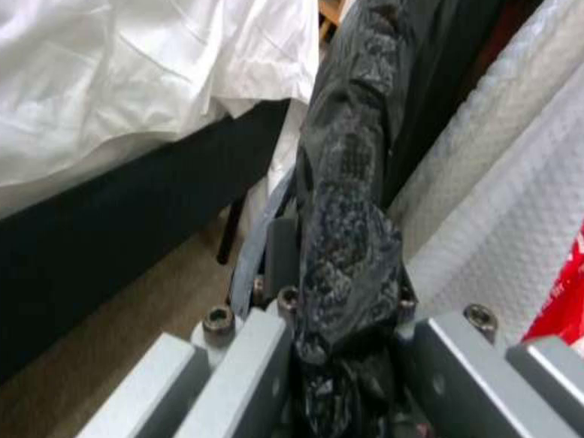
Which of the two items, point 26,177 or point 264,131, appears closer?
point 26,177

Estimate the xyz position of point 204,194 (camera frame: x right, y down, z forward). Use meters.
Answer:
(-0.134, -0.028, 0.557)

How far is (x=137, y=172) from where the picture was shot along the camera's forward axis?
0.410 m

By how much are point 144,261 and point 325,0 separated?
5.621ft

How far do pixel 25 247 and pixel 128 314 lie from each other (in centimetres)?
37.3

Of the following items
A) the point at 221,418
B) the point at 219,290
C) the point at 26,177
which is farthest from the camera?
the point at 219,290

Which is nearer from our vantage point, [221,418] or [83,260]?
[221,418]

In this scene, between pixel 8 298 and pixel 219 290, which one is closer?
pixel 8 298

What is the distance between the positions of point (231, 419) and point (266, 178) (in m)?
0.716

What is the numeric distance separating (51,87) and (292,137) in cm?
51.6

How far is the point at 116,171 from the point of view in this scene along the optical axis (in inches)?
15.17

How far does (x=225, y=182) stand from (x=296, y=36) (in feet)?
0.678

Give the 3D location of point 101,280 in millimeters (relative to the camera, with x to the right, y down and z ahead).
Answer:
(-228, 55, 437)

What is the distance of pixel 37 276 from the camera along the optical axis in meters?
0.350

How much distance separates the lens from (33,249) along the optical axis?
1.090 feet

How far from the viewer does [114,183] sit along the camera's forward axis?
0.387 metres

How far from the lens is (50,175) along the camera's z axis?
303mm

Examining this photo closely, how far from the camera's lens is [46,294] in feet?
1.214

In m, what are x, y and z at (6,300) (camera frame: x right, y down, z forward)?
(-0.261, 0.056, 0.331)

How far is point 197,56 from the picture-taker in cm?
36.4

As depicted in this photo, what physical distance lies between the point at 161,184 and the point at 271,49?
19.7cm

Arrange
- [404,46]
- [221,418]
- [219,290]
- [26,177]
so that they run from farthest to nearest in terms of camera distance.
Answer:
1. [219,290]
2. [26,177]
3. [404,46]
4. [221,418]

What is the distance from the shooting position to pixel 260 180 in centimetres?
77.6
